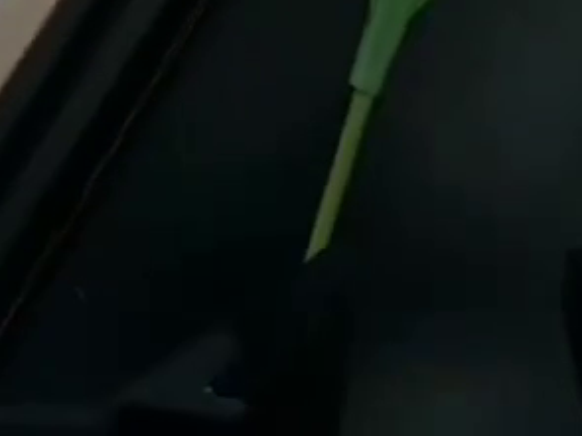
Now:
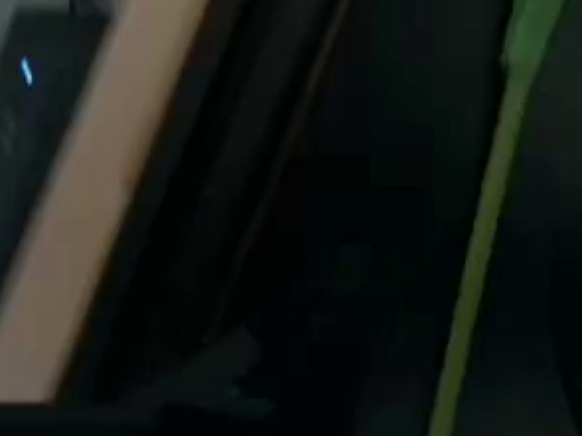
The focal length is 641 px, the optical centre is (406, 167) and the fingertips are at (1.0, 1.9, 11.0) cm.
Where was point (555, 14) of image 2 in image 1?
[393, 50]
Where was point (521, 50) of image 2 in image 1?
[364, 75]
